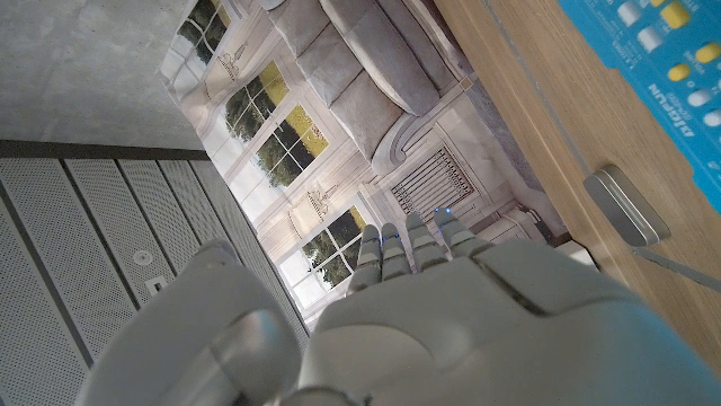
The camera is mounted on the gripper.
Please report the distance between the lens and the spot at (291,49). Tell me briefly. 80.6 cm from the camera.
What is the depth separation between the spot at (522,63) and the spot at (107,65), the farther of the two? Tell me briefly. The spot at (107,65) sits 60.1 cm further back.
Depth estimate for the spot at (256,111), please. Tell me briefly. Roughly 83.6 cm from the viewpoint.
How far away does the spot at (95,73) sit from the point where this was shot? Tell me briefly. Around 100.0 cm.
dist the spot at (256,111) to the spot at (418,201)? Tell me briefly. approx 59.5 cm
Let me check the distance from the spot at (543,232) to the spot at (522,63). Tell me briefly. approx 45.5 cm
Let me know the depth of the spot at (543,232). Tell me briefly. It's about 67.5 cm away.
Find the distance between the spot at (107,65) and the spot at (95,73). Tell me briefly. About 5.7 cm apart.
